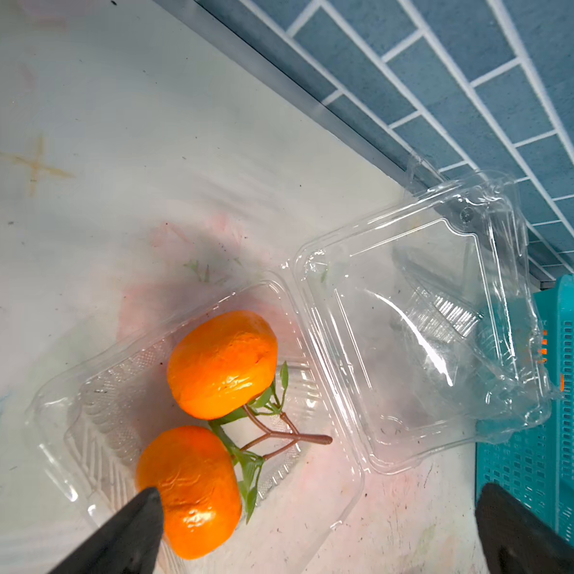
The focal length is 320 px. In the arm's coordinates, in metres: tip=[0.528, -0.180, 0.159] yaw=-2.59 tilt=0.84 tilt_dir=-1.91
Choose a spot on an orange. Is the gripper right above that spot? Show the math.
Orange: pixel (185, 463)
Where the gripper would land: (202, 416)
Offset right in the image ≈ -0.009 m
Offset up in the image ≈ -0.019 m
Image right, in the arm's axes = (cos(yaw), sin(yaw)) = (cos(-2.59), sin(-2.59)) = (-0.852, -0.524)
Image up, in the arm's axes = (-sin(yaw), cos(yaw)) = (0.524, -0.852)
Move = offset right × image right + offset up × image up = -0.009 × (-0.852, -0.524) + (-0.019) × (0.524, -0.852) = (-0.002, 0.021) m
Goal = tip + move = (0.528, -0.180) + (-0.002, 0.021) = (0.526, -0.159) m
Length of the move = √((-0.002)² + 0.021²) = 0.021 m
Lined up (within 0.02 m)? 0.021 ≥ 0.02, so no
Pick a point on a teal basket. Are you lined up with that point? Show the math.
Teal basket: pixel (546, 465)
Where the gripper would land: (202, 416)
Offset right in the image ≈ 0.383 m
Offset up in the image ≈ -0.117 m
Image right, in the arm's axes = (cos(yaw), sin(yaw)) = (cos(-2.59), sin(-2.59)) = (-0.852, -0.524)
Image up, in the arm's axes = (-sin(yaw), cos(yaw)) = (0.524, -0.852)
Move = offset right × image right + offset up × image up = 0.383 × (-0.852, -0.524) + (-0.117) × (0.524, -0.852) = (-0.388, -0.101) m
Goal = tip + move = (0.528, -0.180) + (-0.388, -0.101) = (0.140, -0.281) m
Length of the move = √((-0.388)² + (-0.101)²) = 0.401 m
Lined up (within 0.02 m)? 0.401 ≥ 0.02, so no
